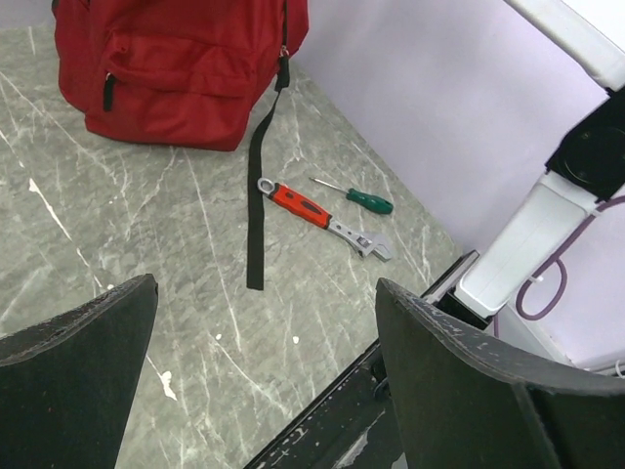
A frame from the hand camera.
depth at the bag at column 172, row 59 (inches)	21.2
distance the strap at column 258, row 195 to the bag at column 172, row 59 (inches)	9.1
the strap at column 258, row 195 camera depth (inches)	26.2
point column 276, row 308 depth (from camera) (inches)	22.6
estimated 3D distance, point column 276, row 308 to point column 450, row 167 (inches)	17.7
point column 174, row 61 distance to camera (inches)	21.3
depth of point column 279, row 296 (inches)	23.1
